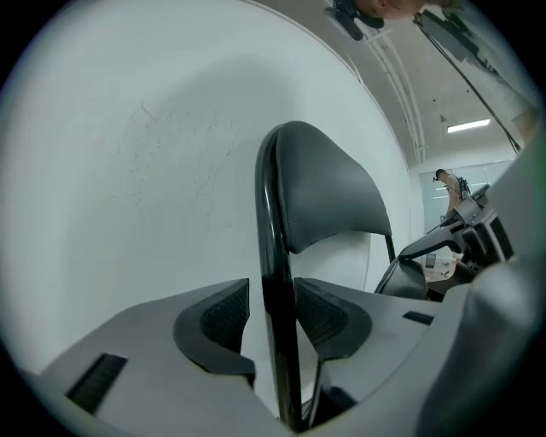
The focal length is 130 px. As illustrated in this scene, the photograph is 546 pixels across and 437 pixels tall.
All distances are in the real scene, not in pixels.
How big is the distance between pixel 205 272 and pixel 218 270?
17mm

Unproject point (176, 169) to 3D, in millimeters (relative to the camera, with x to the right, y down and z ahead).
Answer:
(-112, -55, 122)

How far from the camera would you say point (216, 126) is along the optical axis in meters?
0.145

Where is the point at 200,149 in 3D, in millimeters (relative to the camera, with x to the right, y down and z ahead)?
(-91, -84, 136)

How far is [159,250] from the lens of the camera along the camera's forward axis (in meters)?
0.111

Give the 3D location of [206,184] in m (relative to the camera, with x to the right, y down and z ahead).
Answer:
(-0.079, -0.039, 0.141)

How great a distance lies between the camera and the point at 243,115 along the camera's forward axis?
16.3cm

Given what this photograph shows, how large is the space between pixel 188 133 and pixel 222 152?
0.167 ft

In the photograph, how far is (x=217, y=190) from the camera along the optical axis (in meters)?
0.147

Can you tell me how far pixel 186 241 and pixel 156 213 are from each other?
45 mm

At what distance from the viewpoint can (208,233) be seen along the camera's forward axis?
14.0cm

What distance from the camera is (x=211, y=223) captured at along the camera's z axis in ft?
0.467

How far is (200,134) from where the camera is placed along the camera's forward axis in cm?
13.4

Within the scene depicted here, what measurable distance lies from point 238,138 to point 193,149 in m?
0.063

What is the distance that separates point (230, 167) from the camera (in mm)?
155

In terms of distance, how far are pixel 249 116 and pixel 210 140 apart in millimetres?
77

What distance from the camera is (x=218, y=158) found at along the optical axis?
14.8cm
